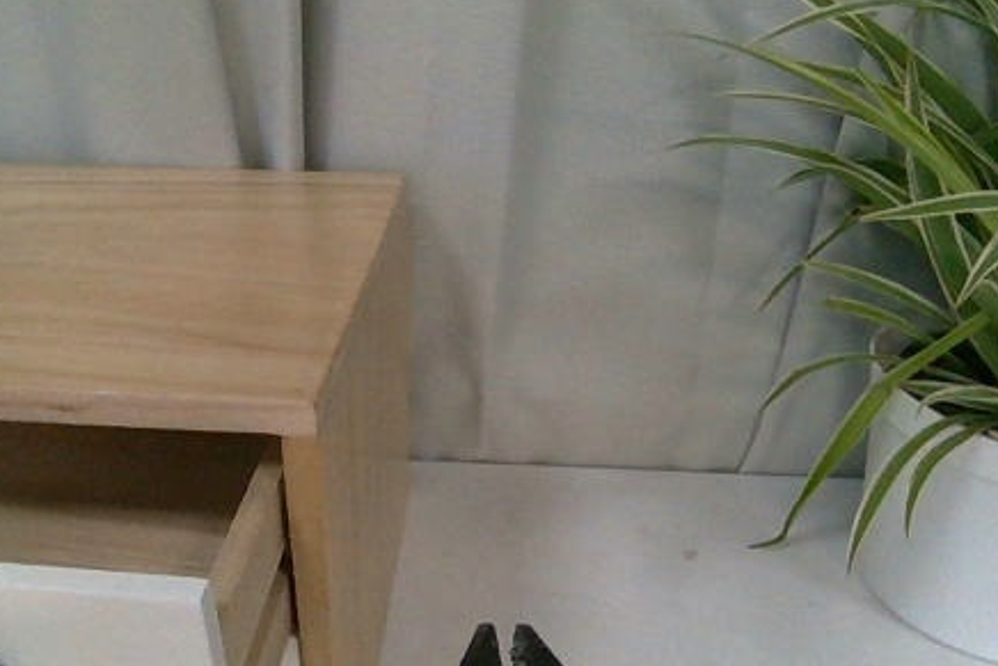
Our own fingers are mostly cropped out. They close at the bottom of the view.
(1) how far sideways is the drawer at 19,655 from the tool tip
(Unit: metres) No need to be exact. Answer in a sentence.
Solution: Seen from the wrist camera, the drawer at 19,655 is offset from the fingertips by 0.11 m left.
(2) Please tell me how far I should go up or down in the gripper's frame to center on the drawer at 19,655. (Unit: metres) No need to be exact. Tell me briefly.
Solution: It's 0.10 m down in the gripper's frame.
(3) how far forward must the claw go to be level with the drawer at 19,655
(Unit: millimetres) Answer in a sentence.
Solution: The forward offset of the drawer at 19,655 from the gripper's fingertips along the approach axis is 98 mm.
